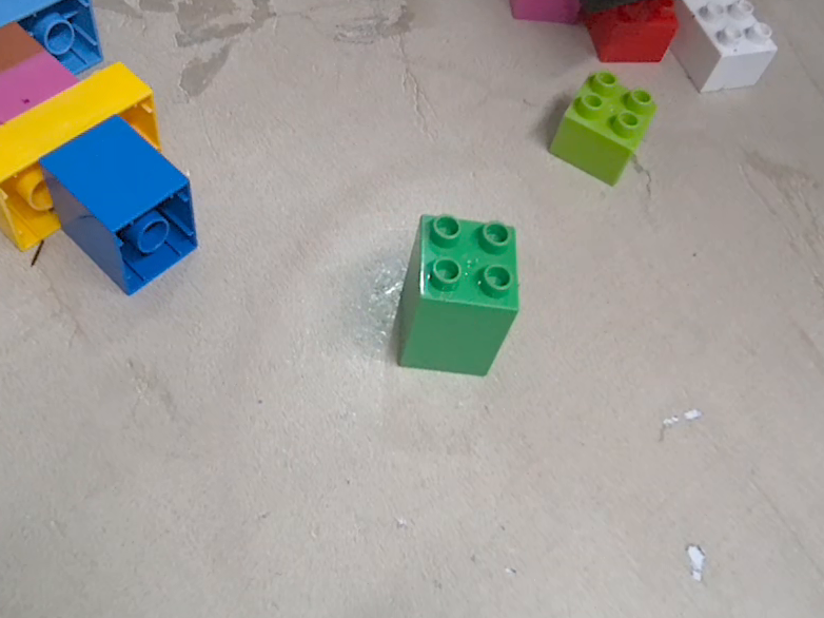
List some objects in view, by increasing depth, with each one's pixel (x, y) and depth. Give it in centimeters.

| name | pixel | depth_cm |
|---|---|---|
| green toy block | [459, 303] | 21.5 |
| blue toy block | [114, 193] | 22.4 |
| green toy block | [606, 122] | 28.4 |

